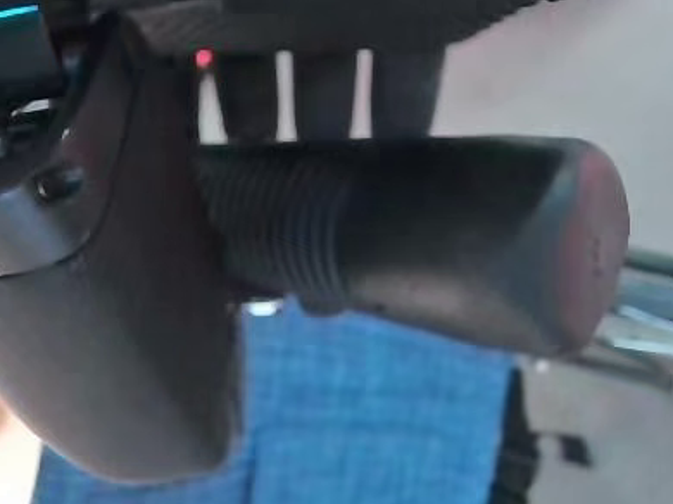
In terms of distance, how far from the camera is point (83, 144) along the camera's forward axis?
0.180 ft

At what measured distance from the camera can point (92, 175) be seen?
0.184ft

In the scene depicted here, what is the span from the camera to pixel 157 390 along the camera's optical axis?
7.5 centimetres

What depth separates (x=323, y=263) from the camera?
0.089m

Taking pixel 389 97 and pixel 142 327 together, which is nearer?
pixel 142 327

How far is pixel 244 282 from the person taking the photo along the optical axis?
0.092 m

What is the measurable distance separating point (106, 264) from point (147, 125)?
0.019m

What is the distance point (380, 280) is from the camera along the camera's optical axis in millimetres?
88

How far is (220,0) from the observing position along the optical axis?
61mm

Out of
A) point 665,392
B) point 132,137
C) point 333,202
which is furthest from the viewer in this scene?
point 665,392

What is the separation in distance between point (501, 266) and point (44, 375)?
67 mm

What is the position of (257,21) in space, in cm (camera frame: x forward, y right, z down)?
(6.6, -1.0, -3.0)

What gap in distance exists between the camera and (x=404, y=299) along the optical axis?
0.294 feet

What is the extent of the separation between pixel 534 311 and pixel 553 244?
0.011m

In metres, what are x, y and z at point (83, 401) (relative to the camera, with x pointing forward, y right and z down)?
(0.070, -0.036, 0.021)

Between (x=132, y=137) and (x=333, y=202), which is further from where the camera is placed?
(x=333, y=202)

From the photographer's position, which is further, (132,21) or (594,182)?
(594,182)

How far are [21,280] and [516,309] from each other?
7.0cm

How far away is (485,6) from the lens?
0.225ft

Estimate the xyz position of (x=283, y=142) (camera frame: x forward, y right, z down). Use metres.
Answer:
(0.100, -0.010, -0.022)

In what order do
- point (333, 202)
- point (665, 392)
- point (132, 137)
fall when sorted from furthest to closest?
1. point (665, 392)
2. point (333, 202)
3. point (132, 137)

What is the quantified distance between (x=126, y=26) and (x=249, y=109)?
0.055 metres

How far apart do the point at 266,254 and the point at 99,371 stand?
3.4 cm
